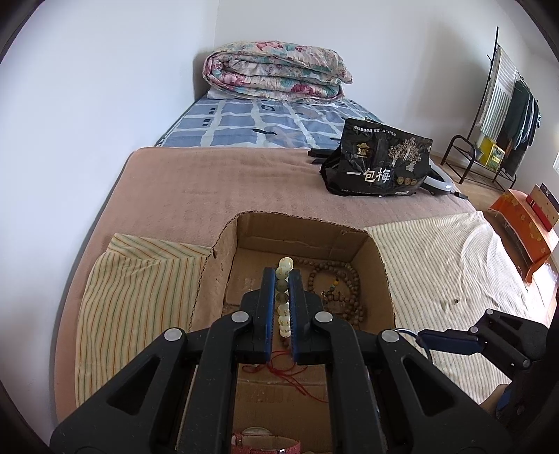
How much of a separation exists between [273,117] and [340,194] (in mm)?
476

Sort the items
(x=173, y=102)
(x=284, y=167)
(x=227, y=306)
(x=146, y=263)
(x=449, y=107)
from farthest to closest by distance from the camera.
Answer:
1. (x=449, y=107)
2. (x=173, y=102)
3. (x=284, y=167)
4. (x=146, y=263)
5. (x=227, y=306)

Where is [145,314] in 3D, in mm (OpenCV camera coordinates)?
(-147, 103, 186)

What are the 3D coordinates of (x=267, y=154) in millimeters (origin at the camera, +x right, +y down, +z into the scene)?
(-28, -148, 474)

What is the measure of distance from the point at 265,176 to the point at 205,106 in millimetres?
646

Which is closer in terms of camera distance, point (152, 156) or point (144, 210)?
point (144, 210)

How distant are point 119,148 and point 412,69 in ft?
6.62

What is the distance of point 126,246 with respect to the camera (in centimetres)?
24.0

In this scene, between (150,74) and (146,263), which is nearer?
(146,263)

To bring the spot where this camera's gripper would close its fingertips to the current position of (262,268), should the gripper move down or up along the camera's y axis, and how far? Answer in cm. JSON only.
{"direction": "down", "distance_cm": 2.2}

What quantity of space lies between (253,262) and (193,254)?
3.06 inches

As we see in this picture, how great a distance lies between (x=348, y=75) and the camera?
2.892ft

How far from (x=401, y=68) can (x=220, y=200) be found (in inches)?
72.68

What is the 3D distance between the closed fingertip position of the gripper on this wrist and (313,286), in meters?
0.13

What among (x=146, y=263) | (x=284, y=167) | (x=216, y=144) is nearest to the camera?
(x=146, y=263)

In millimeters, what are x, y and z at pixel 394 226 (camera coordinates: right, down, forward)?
(205, 12, 349)

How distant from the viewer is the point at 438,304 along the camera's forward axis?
24.2 centimetres

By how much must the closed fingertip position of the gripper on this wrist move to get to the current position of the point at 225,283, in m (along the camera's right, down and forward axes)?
(-0.060, 0.035, 0.095)

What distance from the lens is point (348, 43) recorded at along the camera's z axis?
1.10m

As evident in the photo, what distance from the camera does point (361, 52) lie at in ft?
3.77

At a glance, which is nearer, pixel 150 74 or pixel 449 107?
pixel 150 74

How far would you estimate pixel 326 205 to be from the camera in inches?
14.72

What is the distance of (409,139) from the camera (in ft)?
1.15

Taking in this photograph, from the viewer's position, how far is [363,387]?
43 mm

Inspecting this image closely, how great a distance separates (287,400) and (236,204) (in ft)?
0.94

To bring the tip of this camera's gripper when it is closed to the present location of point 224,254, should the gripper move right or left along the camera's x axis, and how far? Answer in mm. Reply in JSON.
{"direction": "left", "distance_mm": 59}

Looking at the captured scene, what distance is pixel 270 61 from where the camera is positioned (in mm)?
804
